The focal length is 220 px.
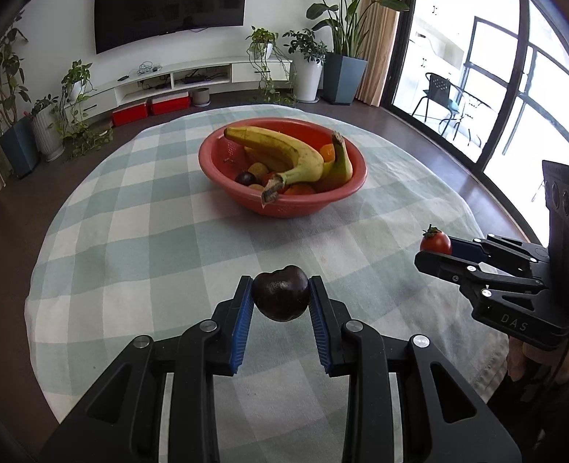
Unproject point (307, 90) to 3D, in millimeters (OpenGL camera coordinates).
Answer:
(226, 1321, -1819)

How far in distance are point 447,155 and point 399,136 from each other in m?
0.569

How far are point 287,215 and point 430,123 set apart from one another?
2.768 meters

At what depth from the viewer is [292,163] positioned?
0.234m

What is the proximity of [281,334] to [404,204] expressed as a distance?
0.249 m

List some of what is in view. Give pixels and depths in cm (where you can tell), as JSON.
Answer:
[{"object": "red plastic colander bowl", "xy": [283, 207]}, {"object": "tomato", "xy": [436, 242], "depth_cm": 14.8}]

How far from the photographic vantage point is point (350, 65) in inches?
64.58

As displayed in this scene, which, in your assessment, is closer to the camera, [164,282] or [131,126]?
[164,282]

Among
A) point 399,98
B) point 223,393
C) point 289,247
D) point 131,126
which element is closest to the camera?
point 223,393

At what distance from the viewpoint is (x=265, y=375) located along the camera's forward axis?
0.145m

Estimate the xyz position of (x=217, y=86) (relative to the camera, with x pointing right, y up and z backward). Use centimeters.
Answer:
(-65.3, 142.2, -181.8)

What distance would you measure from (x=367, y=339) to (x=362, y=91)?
9.078 ft

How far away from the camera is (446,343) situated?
0.532ft

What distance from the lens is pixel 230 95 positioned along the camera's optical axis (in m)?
1.867

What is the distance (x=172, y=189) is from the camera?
26.6 cm

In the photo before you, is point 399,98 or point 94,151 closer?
point 94,151

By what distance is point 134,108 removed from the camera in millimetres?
1404

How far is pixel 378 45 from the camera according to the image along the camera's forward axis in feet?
5.356
